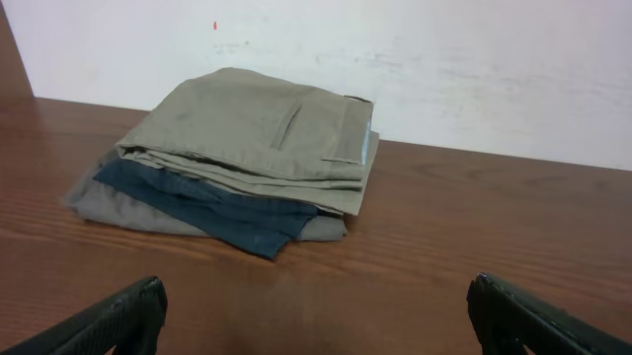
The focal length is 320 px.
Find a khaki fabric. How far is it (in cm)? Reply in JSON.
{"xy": [275, 131], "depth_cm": 41.9}
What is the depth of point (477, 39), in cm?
52.2
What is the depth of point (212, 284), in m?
0.29
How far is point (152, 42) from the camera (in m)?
0.54
